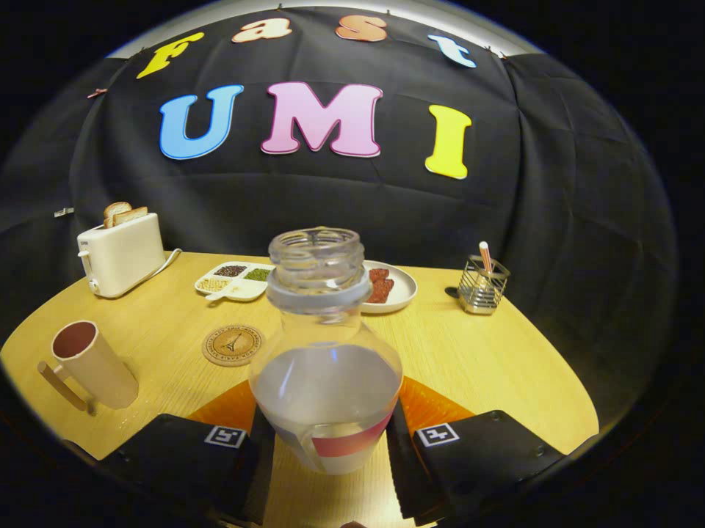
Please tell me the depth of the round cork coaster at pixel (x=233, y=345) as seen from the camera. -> 27.2 centimetres.
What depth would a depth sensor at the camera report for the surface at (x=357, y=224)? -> 70.6 centimetres.
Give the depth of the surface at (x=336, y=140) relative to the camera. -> 59.9 centimetres.
